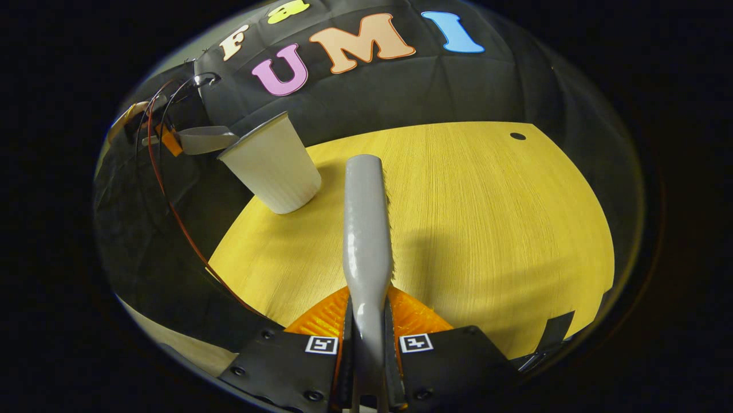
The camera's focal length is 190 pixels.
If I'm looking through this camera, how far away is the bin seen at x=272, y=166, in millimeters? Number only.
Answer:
285
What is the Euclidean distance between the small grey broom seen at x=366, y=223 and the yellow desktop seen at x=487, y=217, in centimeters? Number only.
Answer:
20
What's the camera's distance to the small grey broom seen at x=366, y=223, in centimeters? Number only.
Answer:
12
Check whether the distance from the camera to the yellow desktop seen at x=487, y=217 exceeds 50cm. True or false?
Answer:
False
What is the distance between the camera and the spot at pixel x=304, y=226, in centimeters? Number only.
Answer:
33
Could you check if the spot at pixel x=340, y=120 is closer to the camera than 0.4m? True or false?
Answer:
False
